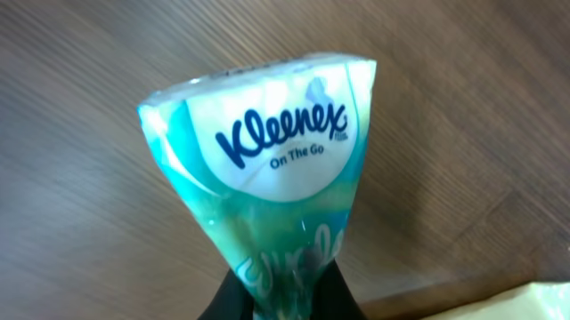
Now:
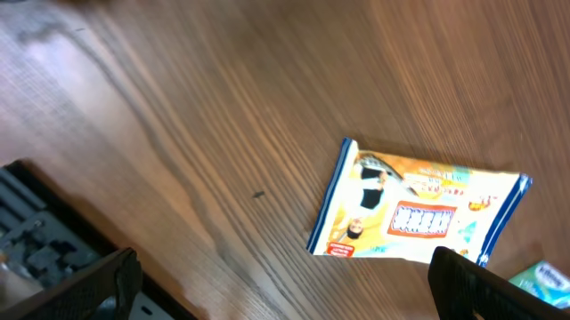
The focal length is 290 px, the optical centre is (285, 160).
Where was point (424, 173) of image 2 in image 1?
out of view
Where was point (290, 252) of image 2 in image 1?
out of view
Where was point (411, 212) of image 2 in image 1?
out of view
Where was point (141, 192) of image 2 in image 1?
out of view
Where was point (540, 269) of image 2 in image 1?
out of view
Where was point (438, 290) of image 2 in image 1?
on the gripper
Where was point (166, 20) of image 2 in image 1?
out of view
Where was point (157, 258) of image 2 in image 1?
out of view
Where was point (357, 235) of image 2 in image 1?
out of view
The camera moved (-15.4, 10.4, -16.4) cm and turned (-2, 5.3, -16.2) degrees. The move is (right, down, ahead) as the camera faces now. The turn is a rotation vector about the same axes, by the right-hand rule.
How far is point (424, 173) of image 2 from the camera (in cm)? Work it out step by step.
Same point in image 1: out of view, so can't triangulate
Depth ≈ 30.0 cm
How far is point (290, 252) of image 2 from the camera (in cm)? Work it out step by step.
Same point in image 1: out of view, so can't triangulate
Depth ≈ 34.7 cm
